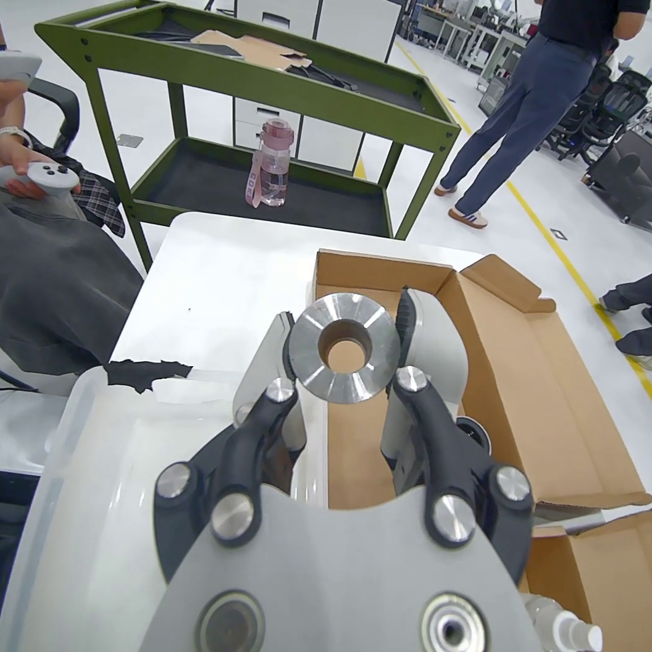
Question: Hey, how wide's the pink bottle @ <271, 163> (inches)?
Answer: 3.8 inches

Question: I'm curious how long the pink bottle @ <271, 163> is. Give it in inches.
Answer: 8.7 inches

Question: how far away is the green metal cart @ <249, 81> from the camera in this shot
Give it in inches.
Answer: 18.6 inches

